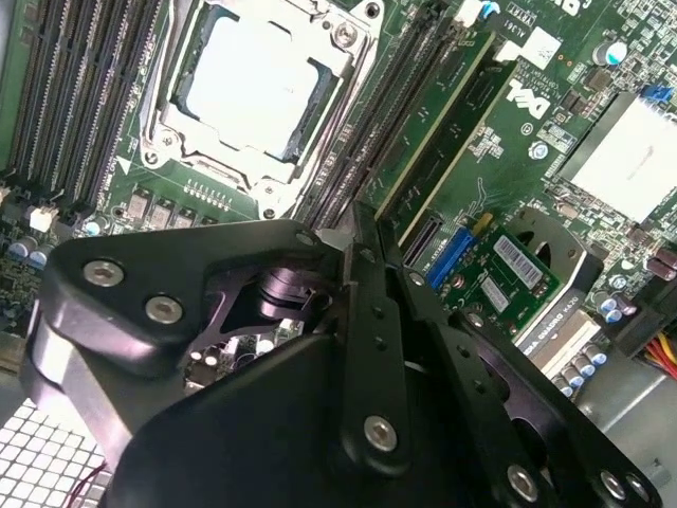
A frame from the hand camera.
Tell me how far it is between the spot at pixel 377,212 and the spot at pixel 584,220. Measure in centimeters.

10.9 cm

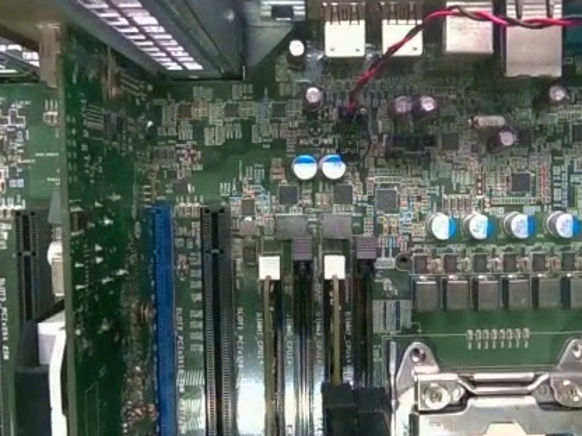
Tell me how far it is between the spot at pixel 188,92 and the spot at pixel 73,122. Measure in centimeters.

7.0 cm

